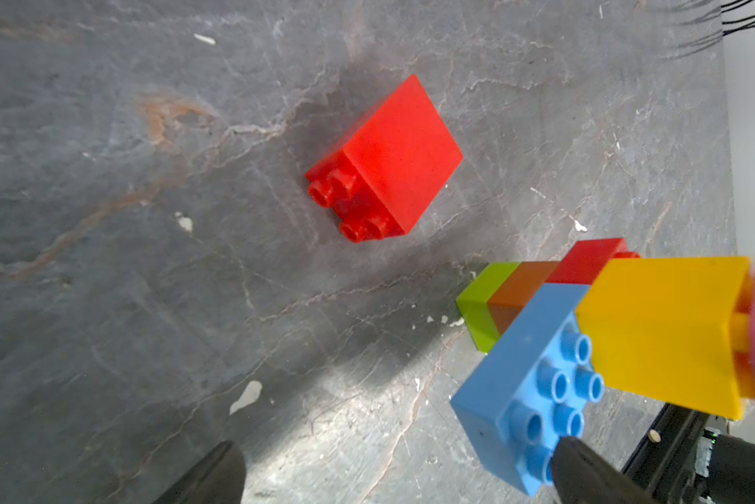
Prompt: From where the fingers are now, what move reaches the blue brick at <526, 393>? Give all three directions. (Unit: mm)
Response: right 39 mm; up 11 mm; forward 12 mm

